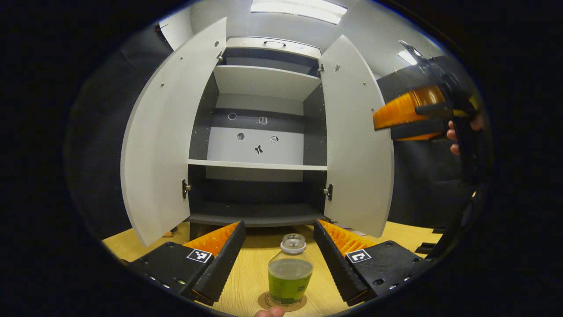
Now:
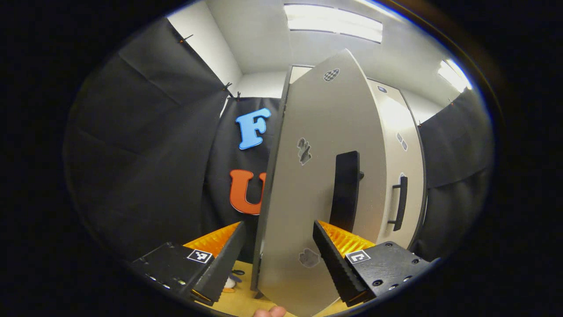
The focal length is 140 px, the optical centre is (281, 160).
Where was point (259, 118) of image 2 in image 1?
hidden
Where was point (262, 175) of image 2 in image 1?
hidden
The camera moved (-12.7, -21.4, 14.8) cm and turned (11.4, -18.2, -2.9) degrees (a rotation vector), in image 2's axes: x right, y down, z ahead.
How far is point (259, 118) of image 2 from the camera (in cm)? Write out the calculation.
Match in image 1: hidden, so can't triangulate
Estimated depth ≈ 94.4 cm
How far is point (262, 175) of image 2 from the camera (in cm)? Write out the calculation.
Match in image 1: hidden, so can't triangulate
Estimated depth ≈ 84.7 cm
